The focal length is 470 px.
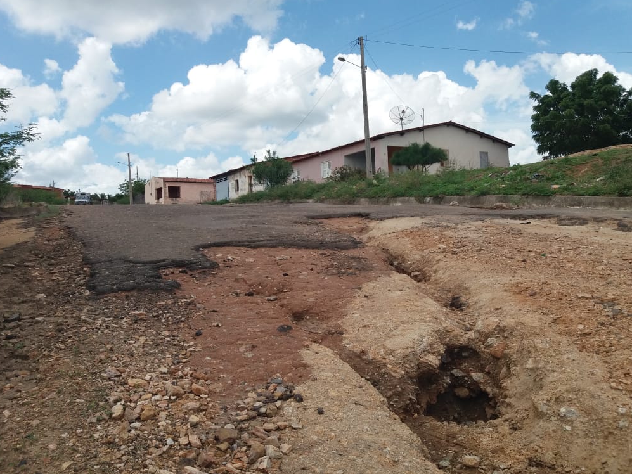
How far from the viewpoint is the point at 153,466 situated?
2036mm

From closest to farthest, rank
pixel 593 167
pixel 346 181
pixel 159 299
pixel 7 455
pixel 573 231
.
pixel 7 455 → pixel 159 299 → pixel 573 231 → pixel 593 167 → pixel 346 181

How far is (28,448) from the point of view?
208 centimetres

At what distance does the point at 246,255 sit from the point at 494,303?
2.72 m

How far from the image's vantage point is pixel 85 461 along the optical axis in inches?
79.9

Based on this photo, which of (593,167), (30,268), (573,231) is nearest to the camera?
(30,268)

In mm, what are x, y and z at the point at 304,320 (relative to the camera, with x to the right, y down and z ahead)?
(-92, 673, 3796)

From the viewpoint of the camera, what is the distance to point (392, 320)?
12.0 ft

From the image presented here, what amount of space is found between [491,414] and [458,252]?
7.77 ft

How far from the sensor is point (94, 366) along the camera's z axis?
2820 mm

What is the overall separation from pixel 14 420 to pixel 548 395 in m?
2.79

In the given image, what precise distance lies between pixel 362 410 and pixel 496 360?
1232 mm

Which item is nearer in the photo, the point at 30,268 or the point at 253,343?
the point at 253,343

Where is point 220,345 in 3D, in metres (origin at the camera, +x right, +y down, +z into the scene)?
(-0.65, 0.73, 3.18)

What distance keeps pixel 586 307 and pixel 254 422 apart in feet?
8.18

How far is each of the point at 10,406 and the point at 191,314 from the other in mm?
1447

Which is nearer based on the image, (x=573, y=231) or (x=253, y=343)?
(x=253, y=343)

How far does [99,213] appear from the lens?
379 inches

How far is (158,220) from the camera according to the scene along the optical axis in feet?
26.9

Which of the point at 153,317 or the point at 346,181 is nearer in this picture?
the point at 153,317

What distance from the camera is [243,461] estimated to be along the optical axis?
210cm

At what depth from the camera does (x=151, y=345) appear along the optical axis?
125 inches

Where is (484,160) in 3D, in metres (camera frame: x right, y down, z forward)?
(8.85, -4.01, 24.66)
